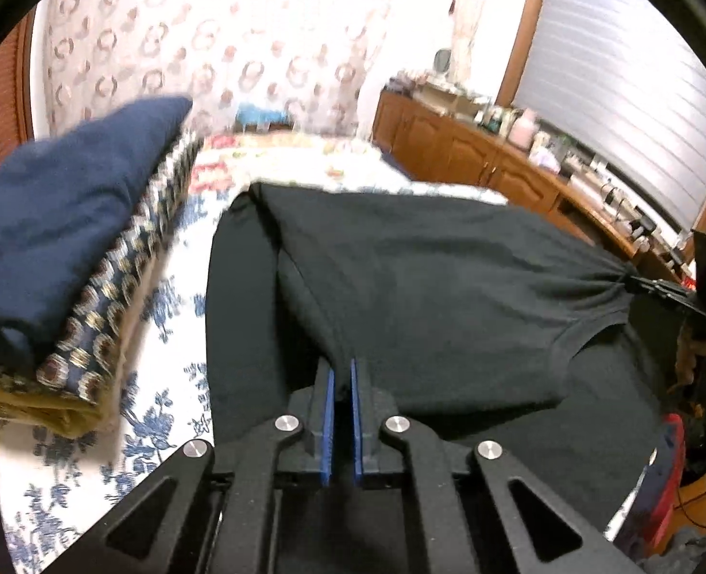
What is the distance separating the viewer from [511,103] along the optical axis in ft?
4.835

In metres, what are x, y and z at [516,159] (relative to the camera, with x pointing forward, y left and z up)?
(1.162, -0.775, 0.602)

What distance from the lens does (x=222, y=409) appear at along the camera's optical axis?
5.30 inches

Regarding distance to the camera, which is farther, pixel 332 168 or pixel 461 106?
pixel 461 106

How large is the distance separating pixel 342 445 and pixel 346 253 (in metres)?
0.144

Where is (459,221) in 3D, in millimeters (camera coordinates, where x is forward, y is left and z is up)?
(313, -119, 74)

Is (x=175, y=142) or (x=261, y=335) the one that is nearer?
(x=261, y=335)

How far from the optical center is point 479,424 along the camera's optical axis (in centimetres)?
14.8

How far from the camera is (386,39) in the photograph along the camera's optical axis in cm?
156.8

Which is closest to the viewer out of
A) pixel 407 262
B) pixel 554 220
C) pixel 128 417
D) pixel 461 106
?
pixel 128 417

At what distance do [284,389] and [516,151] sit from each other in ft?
5.213

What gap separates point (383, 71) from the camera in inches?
69.03

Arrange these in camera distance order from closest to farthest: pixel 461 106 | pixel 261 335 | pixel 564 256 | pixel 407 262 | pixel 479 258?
1. pixel 261 335
2. pixel 407 262
3. pixel 479 258
4. pixel 564 256
5. pixel 461 106

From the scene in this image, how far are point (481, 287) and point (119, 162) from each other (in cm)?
29.3

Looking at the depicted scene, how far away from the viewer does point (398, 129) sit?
1.844m

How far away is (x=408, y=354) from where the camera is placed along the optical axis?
0.170m

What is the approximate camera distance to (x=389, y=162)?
126.5 centimetres

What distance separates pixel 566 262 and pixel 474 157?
129.3cm

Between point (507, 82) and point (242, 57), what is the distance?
166.2cm

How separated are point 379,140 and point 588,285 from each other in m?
2.101

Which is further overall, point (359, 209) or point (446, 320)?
point (359, 209)

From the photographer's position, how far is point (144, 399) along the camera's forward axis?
0.415 ft

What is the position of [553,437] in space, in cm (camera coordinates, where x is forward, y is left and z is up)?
(14.7, -13.5, -9.9)
